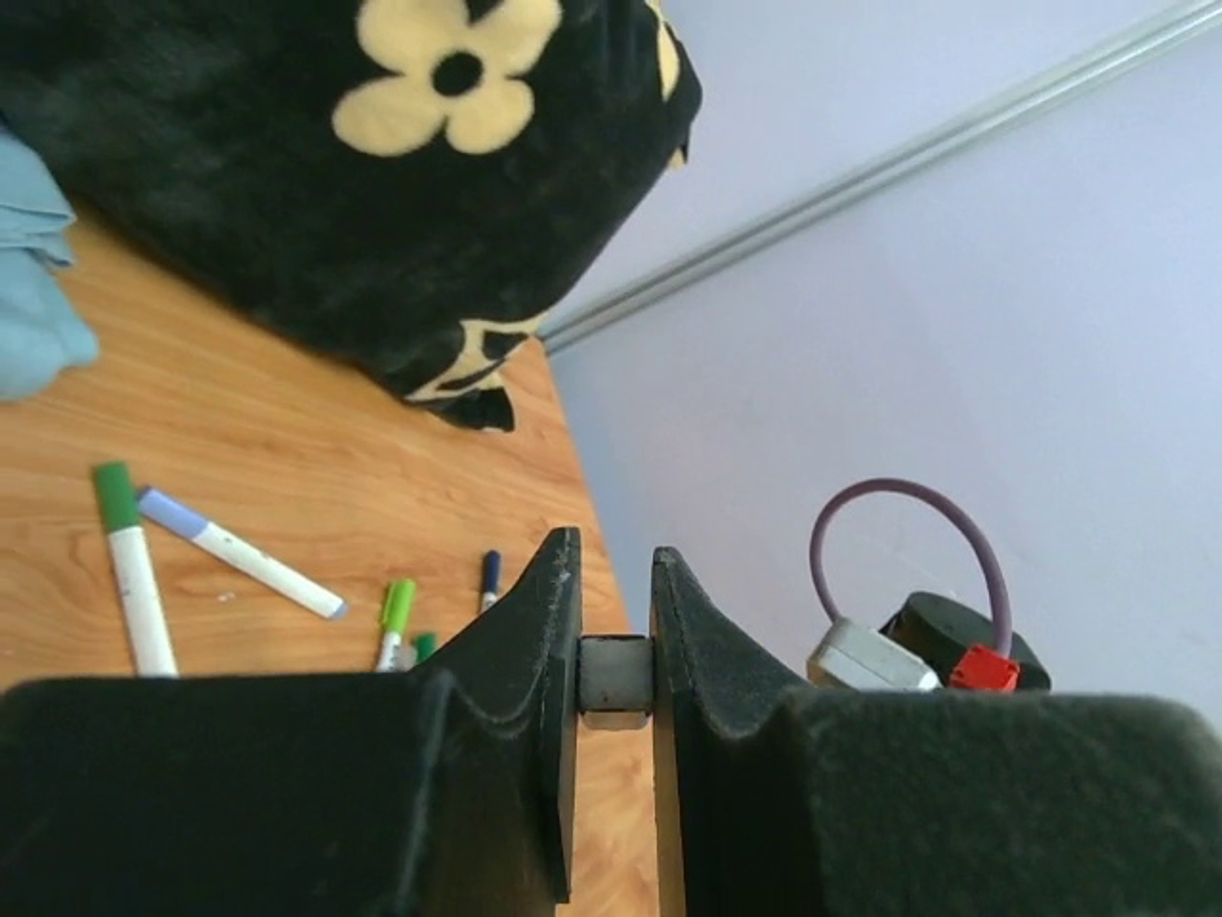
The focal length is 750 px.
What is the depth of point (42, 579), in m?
0.28
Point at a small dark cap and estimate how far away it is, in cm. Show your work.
Location: (613, 681)
Opposite edges: (615, 635), (615, 728)
Size in the image = 728 - 635 = 93 px
True size ≈ 1.5 cm
Distance from the camera = focal length × true size / size in the image = 750 × 1.5 / 93 = 12.1 cm
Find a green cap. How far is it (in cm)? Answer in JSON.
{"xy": [117, 491], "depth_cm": 31.2}
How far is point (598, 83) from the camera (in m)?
0.40
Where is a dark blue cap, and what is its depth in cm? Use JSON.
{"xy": [491, 566], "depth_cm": 57.8}
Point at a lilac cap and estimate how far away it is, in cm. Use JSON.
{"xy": [174, 512], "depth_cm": 33.2}
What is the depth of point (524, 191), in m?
0.42
